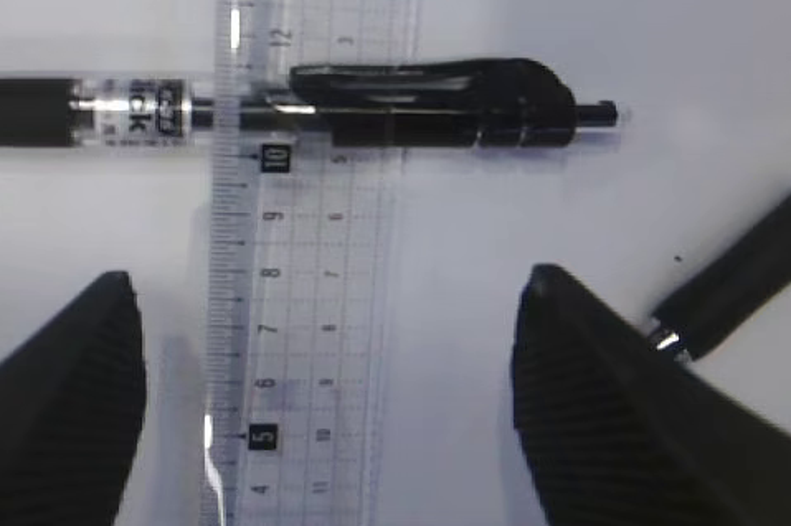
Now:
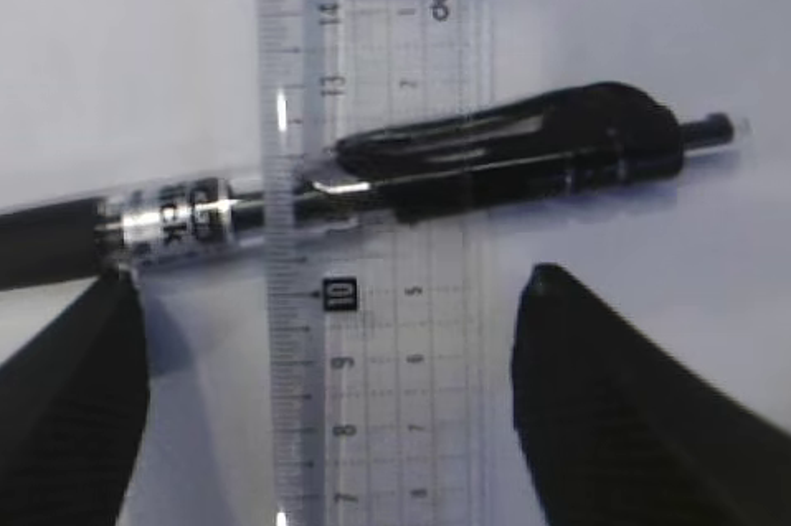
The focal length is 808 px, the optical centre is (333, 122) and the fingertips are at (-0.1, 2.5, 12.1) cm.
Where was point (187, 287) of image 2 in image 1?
[142, 167]
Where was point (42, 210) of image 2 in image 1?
[21, 81]
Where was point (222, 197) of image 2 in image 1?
[185, 98]
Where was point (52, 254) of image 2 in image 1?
[26, 121]
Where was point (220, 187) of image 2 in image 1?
[184, 89]
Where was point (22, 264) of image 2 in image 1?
[0, 125]
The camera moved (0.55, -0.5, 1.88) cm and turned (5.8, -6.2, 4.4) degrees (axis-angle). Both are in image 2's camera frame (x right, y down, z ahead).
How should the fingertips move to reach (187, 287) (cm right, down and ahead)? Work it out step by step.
In image 1: (142, 167)
Lens distortion: small
With the camera's turn undone = (142, 167) rotated by (-5.8, 6.2, -4.4) degrees = (238, 259)
Shift in x = 238 − 187 = 51 px
Pixels from centre = 238 − 333 = -95 px
Depth = (focal length × move right − pixels from centre × move ahead) ÷ shift = (808 × 0.55 − (-95) × 1.88) ÷ 51 = (444.4 − (-178.6)) ÷ 51 = 623 ÷ 51 = 12.2 cm
Right of the camera = (x − centre x) × depth ÷ focal length = (187 − 333) × 12.2 ÷ 808 = -2.2 cm
Down from the camera = (y − centre y) × depth ÷ focal length = (287 − 122) × 12.2 ÷ 808 = 2.5 cm
Offset = (right, down, depth) − fingertips = (-2.2, 2.5, 12.2) − (-0.1, 2.5, 12.1) = (-2.1, 0.0, 0.1) cm
Between the fingers? maybe
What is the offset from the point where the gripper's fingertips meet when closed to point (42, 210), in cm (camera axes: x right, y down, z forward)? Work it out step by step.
In image 1: (21, 81)
Lens distortion: small
With the camera's turn undone = (21, 81) rotated by (-5.8, 6.2, -4.4) degrees = (118, 183)
Shift in x = 118 − 42 = 76 px
Pixels from centre = 118 − 333 = -215 px
Depth = (focal length × move right − pixels from centre × move ahead) ÷ shift = (808 × 0.55 − (-215) × 1.88) ÷ 76 = (444.4 − (-404.2)) ÷ 76 = 848.6 ÷ 76 = 11.2 cm
Right of the camera = (x − centre x) × depth ÷ focal length = (42 − 333) × 11.2 ÷ 808 = -4.0 cm
Down from the camera = (y − centre y) × depth ÷ focal length = (210 − 122) × 11.2 ÷ 808 = 1.2 cm
Offset = (right, down, depth) − fingertips = (-4.0, 1.2, 11.2) − (-0.1, 2.5, 12.1) = (-3.9, -1.3, -0.9) cm
Between the fingers? maybe
